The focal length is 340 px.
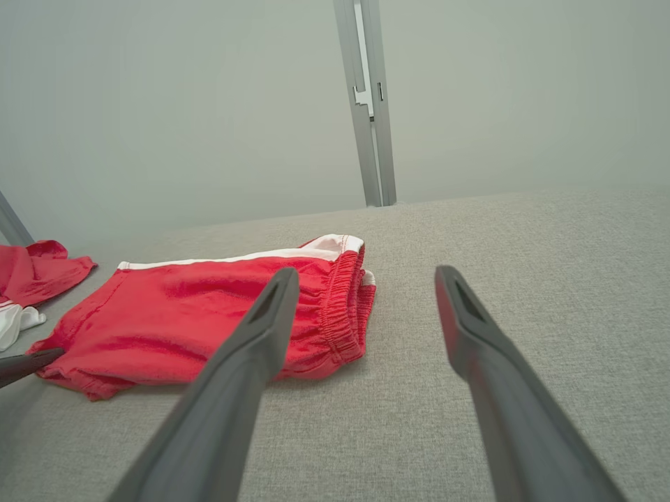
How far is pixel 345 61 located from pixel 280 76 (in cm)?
13.5

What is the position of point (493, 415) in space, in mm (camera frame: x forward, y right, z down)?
(64, 31, 32)

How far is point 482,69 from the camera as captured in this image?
2.118 ft

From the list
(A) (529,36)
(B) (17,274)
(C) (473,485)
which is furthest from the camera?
(A) (529,36)

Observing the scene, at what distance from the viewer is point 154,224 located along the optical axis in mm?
933

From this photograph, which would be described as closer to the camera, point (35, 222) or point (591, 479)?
point (591, 479)

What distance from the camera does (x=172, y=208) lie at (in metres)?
0.90

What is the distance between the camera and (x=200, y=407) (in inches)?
2.58

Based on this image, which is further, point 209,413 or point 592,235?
point 592,235

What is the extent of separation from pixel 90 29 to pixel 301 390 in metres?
0.86

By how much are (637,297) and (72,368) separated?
0.46 m

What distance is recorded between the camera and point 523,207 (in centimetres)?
42.9

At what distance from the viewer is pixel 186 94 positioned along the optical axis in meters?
0.75

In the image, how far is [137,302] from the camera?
0.32 metres

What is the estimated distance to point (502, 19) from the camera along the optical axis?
0.60 meters

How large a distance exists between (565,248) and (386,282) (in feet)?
0.61

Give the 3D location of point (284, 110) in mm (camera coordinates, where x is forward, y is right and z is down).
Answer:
(738, -107, -299)

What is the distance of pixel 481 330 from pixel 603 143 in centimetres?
82.8

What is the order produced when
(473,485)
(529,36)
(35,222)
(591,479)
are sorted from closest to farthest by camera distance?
(591,479) < (473,485) < (529,36) < (35,222)

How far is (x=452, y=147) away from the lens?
2.400ft

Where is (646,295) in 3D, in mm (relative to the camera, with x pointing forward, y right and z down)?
(263, 256, 37)

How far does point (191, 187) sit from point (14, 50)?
1.524 ft
